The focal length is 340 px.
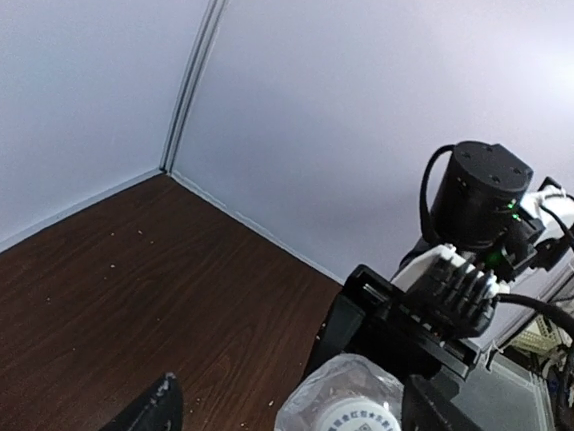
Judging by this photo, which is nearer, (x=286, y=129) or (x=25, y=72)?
(x=25, y=72)

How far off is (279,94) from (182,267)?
42.1 centimetres

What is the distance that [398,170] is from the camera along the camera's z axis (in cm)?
67.6

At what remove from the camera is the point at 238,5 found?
2.189ft

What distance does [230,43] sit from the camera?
710 millimetres

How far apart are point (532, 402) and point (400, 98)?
0.85m

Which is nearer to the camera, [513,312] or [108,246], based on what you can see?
[108,246]

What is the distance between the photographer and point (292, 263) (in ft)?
2.49

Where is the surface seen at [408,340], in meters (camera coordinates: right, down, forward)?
(0.069, 0.071, 0.173)

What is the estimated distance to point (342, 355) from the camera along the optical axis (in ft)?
0.53

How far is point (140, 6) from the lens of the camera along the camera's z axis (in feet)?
1.64

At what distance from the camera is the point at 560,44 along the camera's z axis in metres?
0.45

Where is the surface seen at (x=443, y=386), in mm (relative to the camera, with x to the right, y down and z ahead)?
(87, 95, 157)

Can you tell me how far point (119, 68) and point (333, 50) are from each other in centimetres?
42.9

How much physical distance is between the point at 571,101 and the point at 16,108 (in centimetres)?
98.7

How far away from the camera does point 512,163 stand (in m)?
0.20

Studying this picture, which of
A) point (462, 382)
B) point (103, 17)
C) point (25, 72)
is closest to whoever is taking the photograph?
point (462, 382)

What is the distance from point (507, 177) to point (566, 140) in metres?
0.55

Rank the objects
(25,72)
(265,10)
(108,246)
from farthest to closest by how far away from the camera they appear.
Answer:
(265,10) → (108,246) → (25,72)

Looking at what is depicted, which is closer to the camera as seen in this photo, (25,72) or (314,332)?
(25,72)

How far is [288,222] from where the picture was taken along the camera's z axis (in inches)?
32.35

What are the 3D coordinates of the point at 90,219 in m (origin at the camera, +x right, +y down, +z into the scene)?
(-0.399, 0.007, 0.604)

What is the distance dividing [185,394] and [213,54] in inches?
28.18
